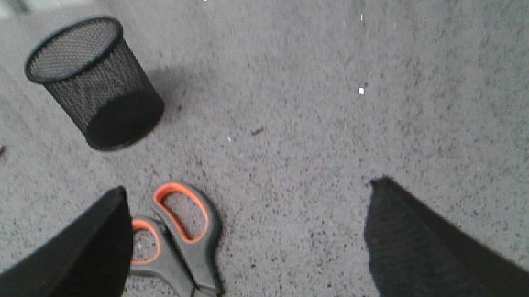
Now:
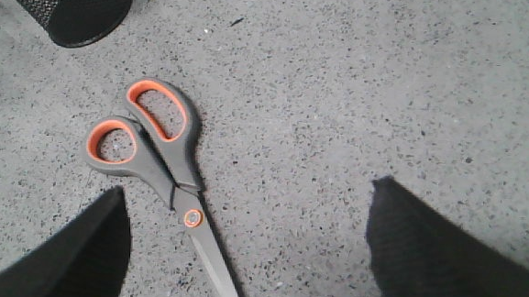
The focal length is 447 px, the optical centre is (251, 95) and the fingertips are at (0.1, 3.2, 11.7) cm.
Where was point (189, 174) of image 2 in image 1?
[209, 276]
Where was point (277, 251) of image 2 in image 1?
out of view
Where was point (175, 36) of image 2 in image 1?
[201, 143]
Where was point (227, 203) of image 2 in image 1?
out of view
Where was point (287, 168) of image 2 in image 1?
[303, 273]
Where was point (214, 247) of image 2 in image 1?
out of view
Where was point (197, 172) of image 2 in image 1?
[217, 275]
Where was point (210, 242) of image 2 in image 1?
out of view
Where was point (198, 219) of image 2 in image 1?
out of view
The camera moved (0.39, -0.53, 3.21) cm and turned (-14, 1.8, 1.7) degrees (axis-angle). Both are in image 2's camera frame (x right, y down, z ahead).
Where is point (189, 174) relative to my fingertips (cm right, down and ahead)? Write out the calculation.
Match in image 1: (209, 276)
Lens distortion: small, but the parallax is too slight for a reliable depth
Depth ≈ 27.8 cm
Right of the camera = (x - centre x) × depth / focal length = (189 - 251) × 27.8 / 447 = -3.9 cm
Down from the camera = (y - centre y) × depth / focal length = (174 - 95) × 27.8 / 447 = 4.9 cm
From the fingertips = (right, down, depth) - fingertips = (-3.9, 4.9, 27.8) - (0.1, 3.2, 11.7) = (-4.0, 1.7, 16.1) cm
Would the fingertips close on that exact spot? no
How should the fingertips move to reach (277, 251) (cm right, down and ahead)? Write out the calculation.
Match in image 1: out of view, so can't triangulate
Depth ≈ 24.7 cm
Right of the camera = (x - centre x) × depth / focal length = (277 - 251) × 24.7 / 447 = 1.4 cm
Down from the camera = (y - centre y) × depth / focal length = (251 - 95) × 24.7 / 447 = 8.6 cm
From the fingertips = (right, down, depth) - fingertips = (1.4, 8.6, 24.7) - (0.1, 3.2, 11.7) = (1.3, 5.4, 13.0) cm
Would the fingertips close on that exact spot? no
